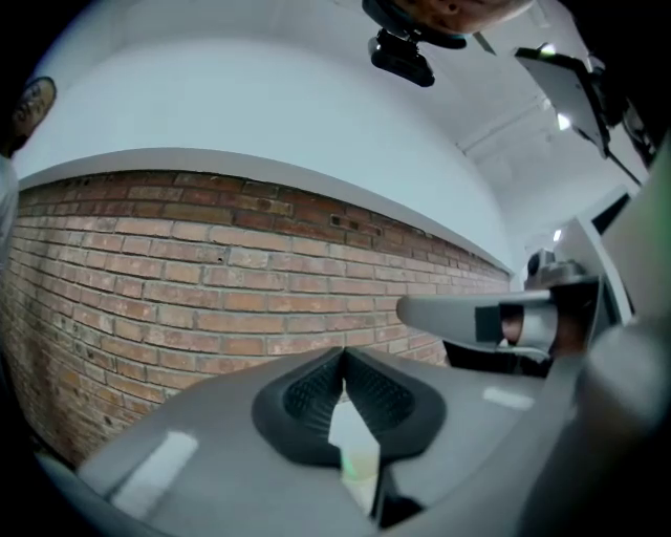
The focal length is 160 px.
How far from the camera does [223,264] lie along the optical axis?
366 millimetres

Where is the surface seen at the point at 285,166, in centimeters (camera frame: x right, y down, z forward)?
(-13.4, -26.2, 35.3)

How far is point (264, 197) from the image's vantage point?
44.2 centimetres

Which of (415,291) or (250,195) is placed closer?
(250,195)

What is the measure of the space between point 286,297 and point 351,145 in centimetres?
52.7

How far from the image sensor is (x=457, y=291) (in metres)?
0.847

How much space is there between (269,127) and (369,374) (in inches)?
21.88

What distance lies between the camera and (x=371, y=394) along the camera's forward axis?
2.92 inches

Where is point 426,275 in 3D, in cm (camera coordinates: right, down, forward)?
(42.9, 3.4, 71.5)

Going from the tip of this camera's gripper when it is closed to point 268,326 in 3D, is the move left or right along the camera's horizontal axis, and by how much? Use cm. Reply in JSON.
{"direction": "left", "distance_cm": 19.3}

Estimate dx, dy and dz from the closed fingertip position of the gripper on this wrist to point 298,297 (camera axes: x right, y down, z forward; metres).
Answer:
(-0.122, 0.029, 0.329)

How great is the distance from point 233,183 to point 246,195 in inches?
2.58

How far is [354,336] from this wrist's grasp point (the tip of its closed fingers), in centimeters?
42.1

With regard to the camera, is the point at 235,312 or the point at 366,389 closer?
the point at 366,389

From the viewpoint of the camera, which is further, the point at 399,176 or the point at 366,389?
the point at 399,176

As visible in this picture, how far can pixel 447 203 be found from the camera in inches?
27.18

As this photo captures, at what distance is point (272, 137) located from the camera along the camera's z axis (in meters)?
0.329

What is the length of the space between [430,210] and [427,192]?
0.311ft

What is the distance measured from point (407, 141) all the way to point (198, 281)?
1.039 meters

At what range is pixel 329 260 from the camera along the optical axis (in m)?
0.504

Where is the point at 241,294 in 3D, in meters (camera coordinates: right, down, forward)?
(-0.252, 0.067, 0.374)

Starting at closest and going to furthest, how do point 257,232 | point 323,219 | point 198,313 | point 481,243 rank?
1. point 198,313
2. point 257,232
3. point 323,219
4. point 481,243

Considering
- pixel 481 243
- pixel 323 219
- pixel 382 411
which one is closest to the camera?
pixel 382 411

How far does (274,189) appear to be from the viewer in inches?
18.06

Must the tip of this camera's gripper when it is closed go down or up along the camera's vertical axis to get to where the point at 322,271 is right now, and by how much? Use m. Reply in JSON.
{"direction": "up", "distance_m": 0.045}

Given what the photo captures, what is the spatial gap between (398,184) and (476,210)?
100.1 cm

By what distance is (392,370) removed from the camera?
6.9 centimetres
